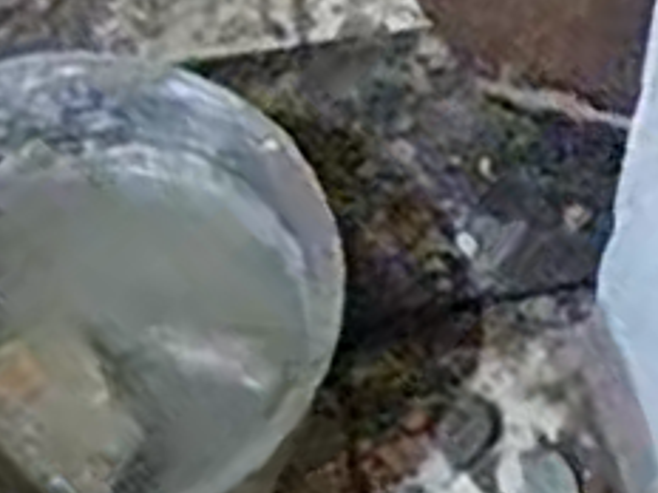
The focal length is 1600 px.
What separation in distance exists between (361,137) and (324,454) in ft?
0.626

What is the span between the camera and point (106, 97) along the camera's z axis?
80.7 centimetres

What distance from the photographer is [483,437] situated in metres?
0.847

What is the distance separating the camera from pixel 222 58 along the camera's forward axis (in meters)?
0.935

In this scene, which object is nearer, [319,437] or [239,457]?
[239,457]

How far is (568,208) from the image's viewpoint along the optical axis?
34.58 inches

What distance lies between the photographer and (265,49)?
93.8 centimetres

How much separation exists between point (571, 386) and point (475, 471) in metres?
0.071

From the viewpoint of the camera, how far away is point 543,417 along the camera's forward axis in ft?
2.801

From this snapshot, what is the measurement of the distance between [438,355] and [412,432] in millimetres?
46

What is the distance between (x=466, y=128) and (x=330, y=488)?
0.734ft

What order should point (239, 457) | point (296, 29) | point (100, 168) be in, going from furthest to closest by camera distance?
point (296, 29) → point (100, 168) → point (239, 457)

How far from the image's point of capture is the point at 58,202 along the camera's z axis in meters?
0.860

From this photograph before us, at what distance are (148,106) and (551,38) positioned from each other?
0.694ft

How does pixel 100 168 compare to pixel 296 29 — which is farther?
pixel 296 29

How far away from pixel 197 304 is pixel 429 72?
7.47 inches

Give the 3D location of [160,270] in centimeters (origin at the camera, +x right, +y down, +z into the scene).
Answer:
(-9.3, 1.3, 90.7)

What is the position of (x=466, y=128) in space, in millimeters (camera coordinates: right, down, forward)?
(79, -68, 922)

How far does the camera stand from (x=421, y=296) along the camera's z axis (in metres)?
0.886

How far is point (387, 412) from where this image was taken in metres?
0.860

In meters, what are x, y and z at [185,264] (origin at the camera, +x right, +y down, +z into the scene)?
(-0.079, 0.010, 0.906)

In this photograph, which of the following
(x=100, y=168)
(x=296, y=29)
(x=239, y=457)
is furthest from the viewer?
(x=296, y=29)
